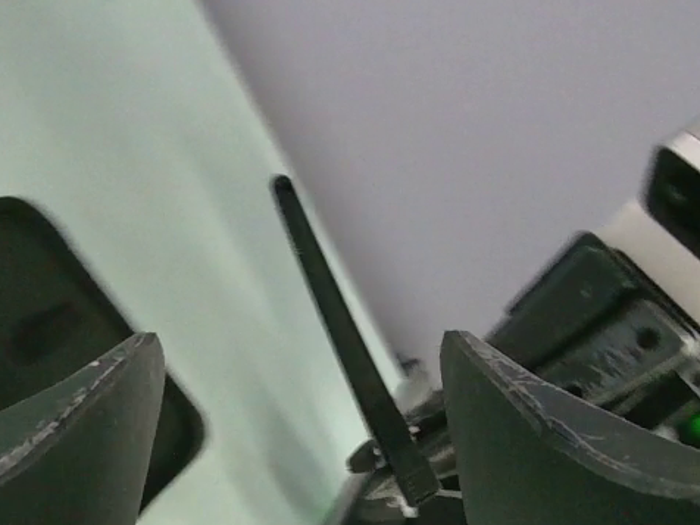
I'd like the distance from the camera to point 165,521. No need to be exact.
About 44 cm from the camera.
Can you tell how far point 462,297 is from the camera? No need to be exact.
It's 80 cm away.
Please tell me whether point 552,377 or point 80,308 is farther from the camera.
That would be point 80,308.
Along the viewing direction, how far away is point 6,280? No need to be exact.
36 cm.
